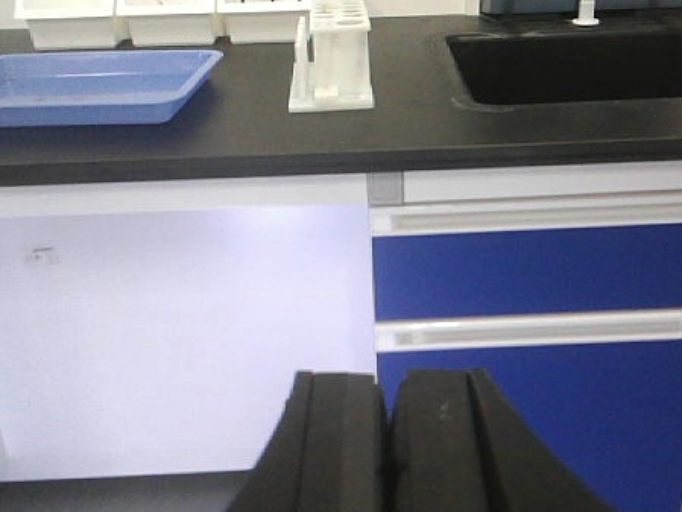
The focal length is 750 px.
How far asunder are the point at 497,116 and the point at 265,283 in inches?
22.01

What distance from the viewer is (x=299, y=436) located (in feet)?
0.32

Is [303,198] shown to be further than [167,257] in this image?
No

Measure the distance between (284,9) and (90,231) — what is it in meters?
0.47

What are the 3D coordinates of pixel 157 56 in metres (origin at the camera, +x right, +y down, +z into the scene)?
(-0.252, -0.274, 1.048)

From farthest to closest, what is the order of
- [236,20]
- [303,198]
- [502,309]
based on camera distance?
[236,20] → [502,309] → [303,198]

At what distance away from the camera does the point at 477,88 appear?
1.25 metres

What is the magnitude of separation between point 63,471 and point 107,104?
86.0 centimetres

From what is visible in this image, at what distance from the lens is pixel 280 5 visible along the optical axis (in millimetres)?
1180

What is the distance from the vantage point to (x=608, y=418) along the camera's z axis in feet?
2.99

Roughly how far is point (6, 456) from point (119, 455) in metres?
0.20

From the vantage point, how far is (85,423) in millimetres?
1384

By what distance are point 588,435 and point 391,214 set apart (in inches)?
15.13

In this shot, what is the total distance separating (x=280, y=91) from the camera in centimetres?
95.6

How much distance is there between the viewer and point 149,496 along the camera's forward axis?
1420 millimetres

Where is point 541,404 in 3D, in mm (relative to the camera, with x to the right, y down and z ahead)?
(242, 180, 904)

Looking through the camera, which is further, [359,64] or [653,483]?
[653,483]

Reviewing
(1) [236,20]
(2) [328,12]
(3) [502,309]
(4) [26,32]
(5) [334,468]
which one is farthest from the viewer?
(4) [26,32]

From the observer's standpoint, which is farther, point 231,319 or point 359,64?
point 231,319

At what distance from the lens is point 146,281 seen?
4.114 ft

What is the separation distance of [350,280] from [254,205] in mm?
481

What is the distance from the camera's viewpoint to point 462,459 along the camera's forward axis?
95 millimetres

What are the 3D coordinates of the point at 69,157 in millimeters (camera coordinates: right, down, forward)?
(-272, -100, 777)
